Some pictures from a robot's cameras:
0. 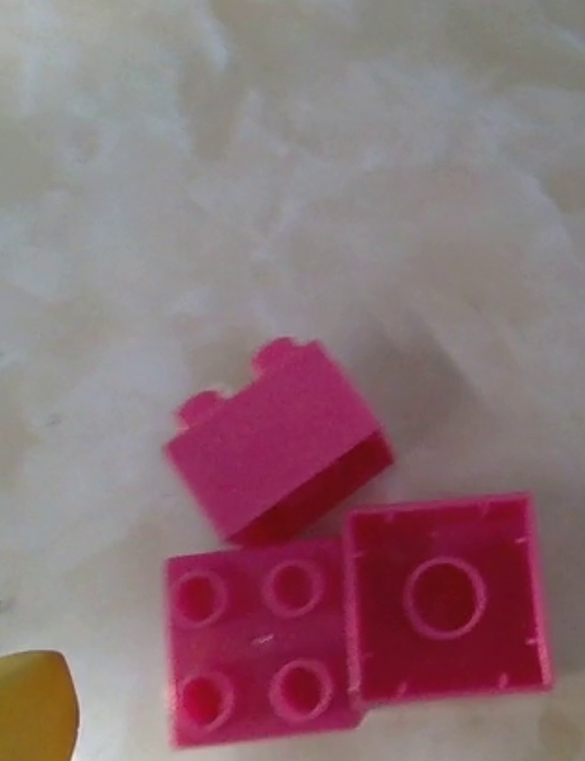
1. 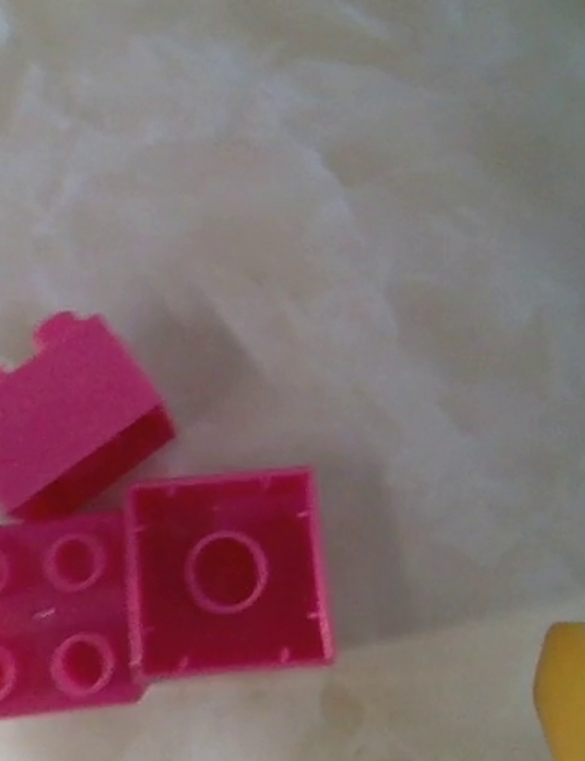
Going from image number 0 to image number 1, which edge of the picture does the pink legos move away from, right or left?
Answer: right
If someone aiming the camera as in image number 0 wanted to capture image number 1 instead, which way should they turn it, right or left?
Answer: right
